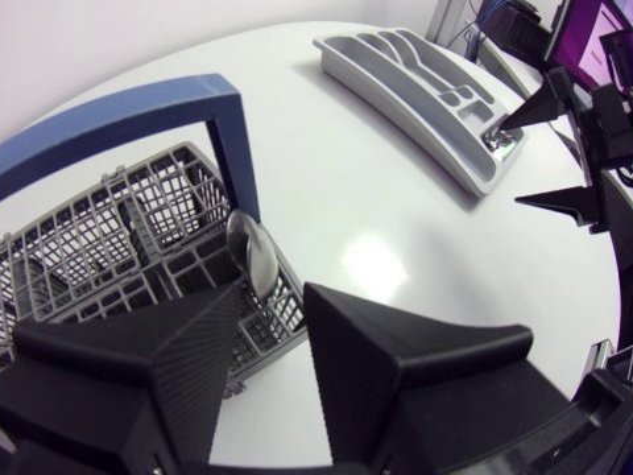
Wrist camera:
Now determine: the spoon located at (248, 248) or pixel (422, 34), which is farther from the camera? Pixel (422, 34).
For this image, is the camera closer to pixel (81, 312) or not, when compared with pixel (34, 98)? Yes.
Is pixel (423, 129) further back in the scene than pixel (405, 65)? No.
